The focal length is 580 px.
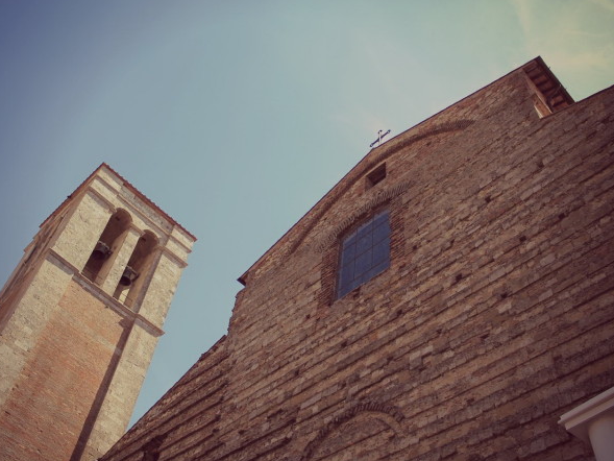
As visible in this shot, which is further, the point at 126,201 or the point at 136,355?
the point at 126,201

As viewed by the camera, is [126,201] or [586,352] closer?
[586,352]

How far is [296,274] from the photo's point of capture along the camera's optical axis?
8.31m

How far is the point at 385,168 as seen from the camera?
342 inches

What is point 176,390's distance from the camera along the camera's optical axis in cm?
864

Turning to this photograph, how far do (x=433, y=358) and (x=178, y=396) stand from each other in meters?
4.63

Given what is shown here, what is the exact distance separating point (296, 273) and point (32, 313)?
869 cm

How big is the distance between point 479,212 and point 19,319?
11662 millimetres

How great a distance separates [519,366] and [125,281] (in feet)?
49.8

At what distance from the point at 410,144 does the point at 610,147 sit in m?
3.50

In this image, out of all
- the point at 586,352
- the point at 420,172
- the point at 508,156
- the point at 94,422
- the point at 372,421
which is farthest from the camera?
the point at 94,422

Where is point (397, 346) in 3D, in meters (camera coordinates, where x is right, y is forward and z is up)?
(0.85, 5.54, -1.09)

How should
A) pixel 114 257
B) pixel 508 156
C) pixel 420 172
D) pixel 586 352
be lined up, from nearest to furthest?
pixel 586 352, pixel 508 156, pixel 420 172, pixel 114 257

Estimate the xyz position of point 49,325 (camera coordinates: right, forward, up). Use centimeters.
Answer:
(-633, 1405, -235)

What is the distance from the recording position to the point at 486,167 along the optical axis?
255 inches

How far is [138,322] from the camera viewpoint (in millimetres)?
16336

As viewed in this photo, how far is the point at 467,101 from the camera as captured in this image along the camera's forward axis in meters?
7.88

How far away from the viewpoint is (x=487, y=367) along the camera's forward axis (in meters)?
4.60

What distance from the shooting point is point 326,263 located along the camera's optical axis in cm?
793

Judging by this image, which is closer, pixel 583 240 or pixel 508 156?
pixel 583 240

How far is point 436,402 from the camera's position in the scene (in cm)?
472

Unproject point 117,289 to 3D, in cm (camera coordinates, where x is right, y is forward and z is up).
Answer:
(-583, 1765, -181)

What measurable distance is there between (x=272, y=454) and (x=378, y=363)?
146 centimetres
